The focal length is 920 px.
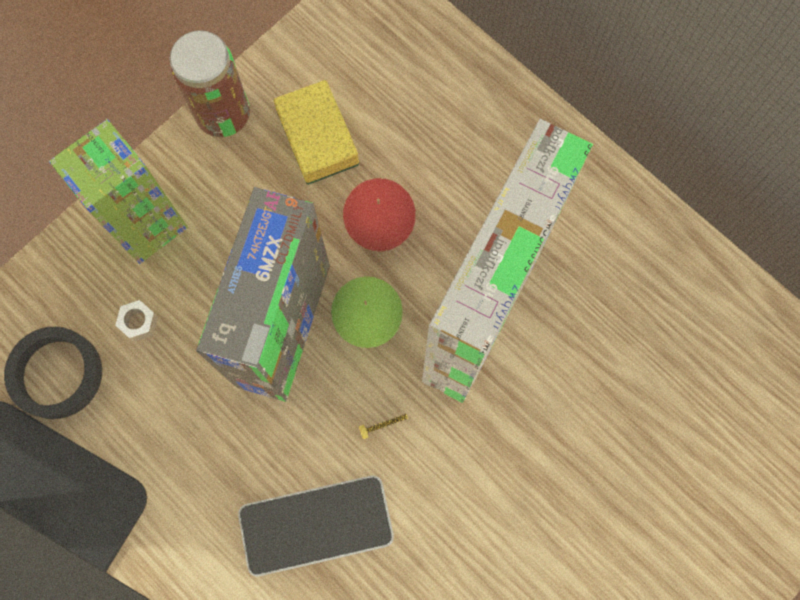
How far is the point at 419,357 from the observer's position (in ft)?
3.422

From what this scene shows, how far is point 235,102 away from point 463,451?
0.473 metres

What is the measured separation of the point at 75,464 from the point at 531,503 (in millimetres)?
501

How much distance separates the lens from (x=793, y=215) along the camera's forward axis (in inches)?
44.08

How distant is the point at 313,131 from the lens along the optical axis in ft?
3.530

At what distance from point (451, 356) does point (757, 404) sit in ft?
1.357

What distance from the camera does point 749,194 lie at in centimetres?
115.7

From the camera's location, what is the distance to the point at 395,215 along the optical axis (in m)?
1.010

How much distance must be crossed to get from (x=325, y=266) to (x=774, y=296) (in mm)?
519

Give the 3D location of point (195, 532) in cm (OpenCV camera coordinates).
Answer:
(-22.2, 25.3, 99.5)

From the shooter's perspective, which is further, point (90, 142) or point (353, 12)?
point (353, 12)

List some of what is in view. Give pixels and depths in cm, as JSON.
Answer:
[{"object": "box", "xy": [501, 259], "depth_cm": 77.2}]

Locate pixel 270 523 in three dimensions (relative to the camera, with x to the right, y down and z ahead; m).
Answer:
(-0.140, 0.241, 0.989)

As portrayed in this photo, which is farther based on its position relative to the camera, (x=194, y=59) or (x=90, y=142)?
(x=194, y=59)

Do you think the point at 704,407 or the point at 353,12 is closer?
the point at 704,407

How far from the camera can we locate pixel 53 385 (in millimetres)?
1036

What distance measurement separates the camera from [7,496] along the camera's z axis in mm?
996

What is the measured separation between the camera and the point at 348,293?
39.07 inches
